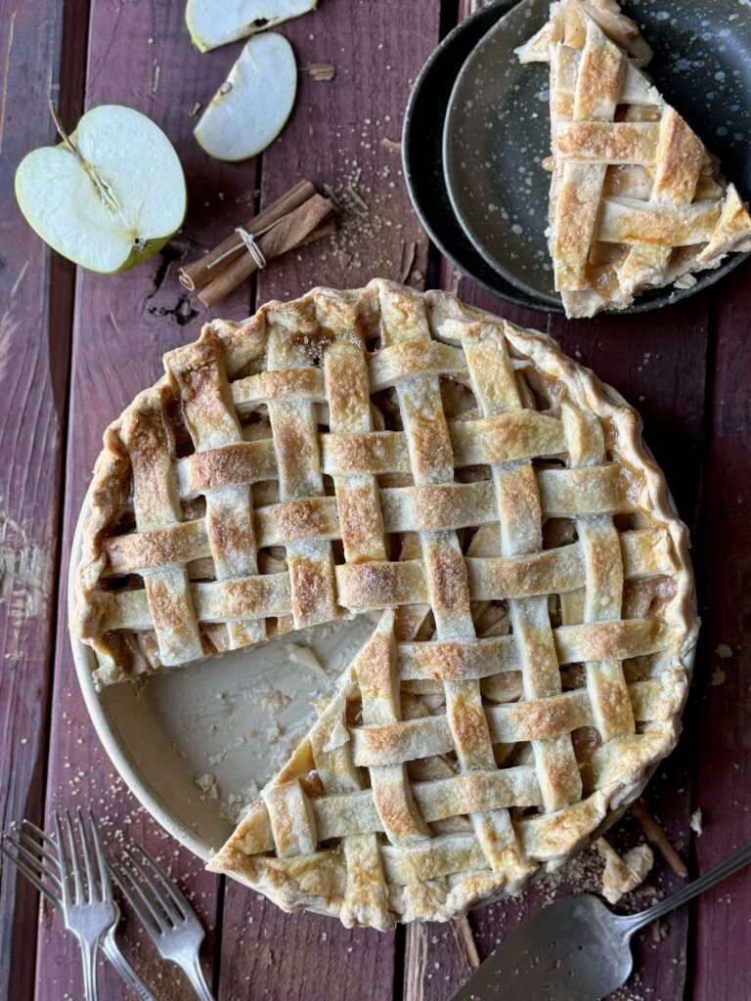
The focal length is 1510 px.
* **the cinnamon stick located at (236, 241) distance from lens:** 25.4 in
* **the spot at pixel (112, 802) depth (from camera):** 25.8 in
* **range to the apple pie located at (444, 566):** 22.6 in
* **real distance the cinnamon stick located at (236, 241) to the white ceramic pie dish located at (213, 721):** 8.0 in
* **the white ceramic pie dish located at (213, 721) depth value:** 24.7 in
